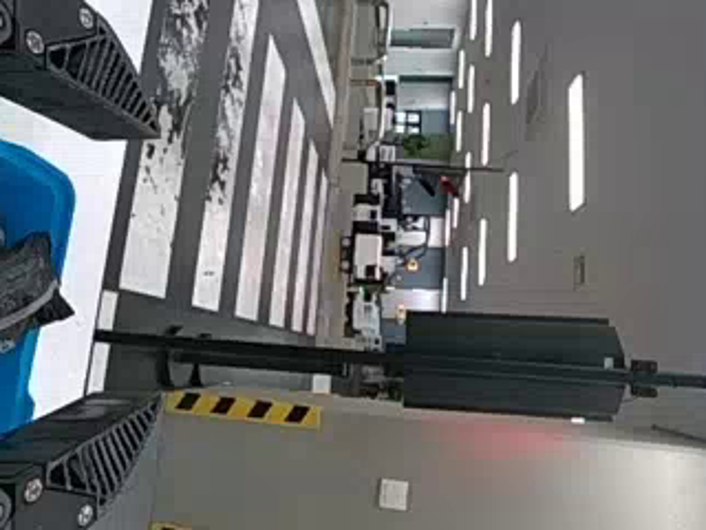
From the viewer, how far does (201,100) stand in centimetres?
259.3

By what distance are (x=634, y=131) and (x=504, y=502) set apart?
9.137ft

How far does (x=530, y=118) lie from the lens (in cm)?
630.7

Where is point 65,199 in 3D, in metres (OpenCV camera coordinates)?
(-0.268, -0.061, 0.431)

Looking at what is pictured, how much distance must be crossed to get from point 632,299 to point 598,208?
993mm

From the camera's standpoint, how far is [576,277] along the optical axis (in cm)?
439.5

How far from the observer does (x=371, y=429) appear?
2290 mm

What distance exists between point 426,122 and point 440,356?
8465mm

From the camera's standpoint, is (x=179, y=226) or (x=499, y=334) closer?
(x=499, y=334)

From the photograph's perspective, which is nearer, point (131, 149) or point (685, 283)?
point (131, 149)

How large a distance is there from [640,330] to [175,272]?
294.0 cm

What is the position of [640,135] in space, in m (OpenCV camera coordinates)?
(2.009, -0.906, 3.417)

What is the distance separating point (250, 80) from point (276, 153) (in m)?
0.85

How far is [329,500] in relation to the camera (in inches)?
88.12

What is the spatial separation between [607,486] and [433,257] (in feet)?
26.36

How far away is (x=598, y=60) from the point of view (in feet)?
14.07

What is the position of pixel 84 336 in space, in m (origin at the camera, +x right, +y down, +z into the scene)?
(-0.338, 0.090, 0.586)

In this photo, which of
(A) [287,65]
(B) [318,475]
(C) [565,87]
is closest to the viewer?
(B) [318,475]

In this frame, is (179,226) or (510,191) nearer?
(179,226)

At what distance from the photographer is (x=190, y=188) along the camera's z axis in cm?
254.5

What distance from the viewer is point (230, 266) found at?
3.22 meters

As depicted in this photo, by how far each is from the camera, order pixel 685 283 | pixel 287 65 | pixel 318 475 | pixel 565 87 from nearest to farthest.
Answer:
pixel 318 475, pixel 685 283, pixel 287 65, pixel 565 87

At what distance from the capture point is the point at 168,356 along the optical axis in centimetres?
238.6
